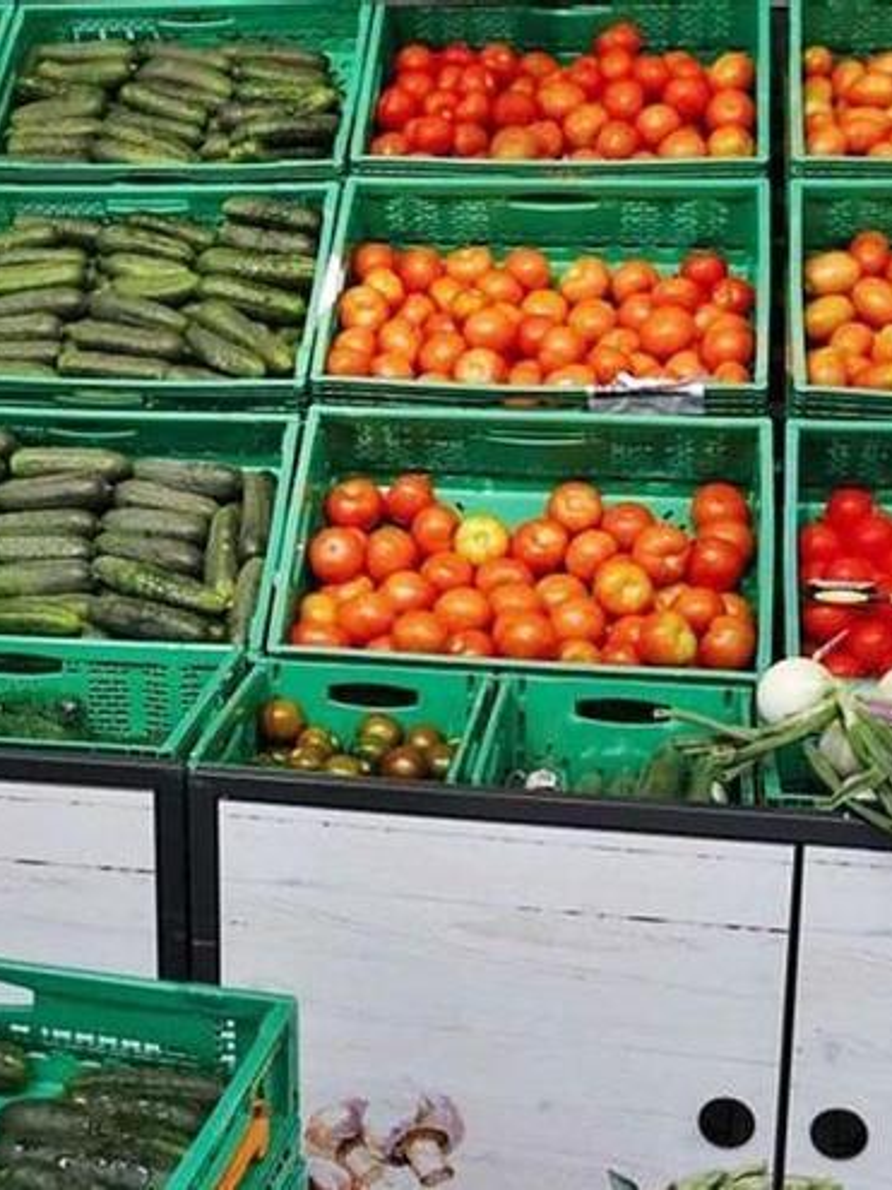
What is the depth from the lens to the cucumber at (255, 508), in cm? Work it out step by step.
Opposite edges: (260, 470), (254, 556)
True span across the view ≈ 18.9 cm
Span in the image = √((260 - 254)² + (556 - 470)²) = 86 px
Focal length ≈ 1980 px
Depth = focal length · true span / span in the image = 1980 · 18.9 / 86 = 435.1 cm
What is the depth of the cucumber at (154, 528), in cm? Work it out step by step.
Opposite edges: (102, 516), (207, 531)
True span across the view ≈ 23.3 cm
Span in the image = √((207 - 102)² + (531 - 516)²) = 106 px
Depth = focal length · true span / span in the image = 1980 · 23.3 / 106 = 435.2 cm
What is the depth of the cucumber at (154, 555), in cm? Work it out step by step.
Opposite edges: (95, 537), (203, 563)
True span across the view ≈ 24.0 cm
Span in the image = √((203 - 95)² + (563 - 537)²) = 111 px
Depth = focal length · true span / span in the image = 1980 · 24.0 / 111 = 428.1 cm
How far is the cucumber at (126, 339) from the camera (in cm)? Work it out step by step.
Opposite edges: (67, 331), (186, 346)
True span across the view ≈ 28.1 cm
Span in the image = √((186 - 67)² + (346 - 331)²) = 120 px
Depth = focal length · true span / span in the image = 1980 · 28.1 / 120 = 463.6 cm
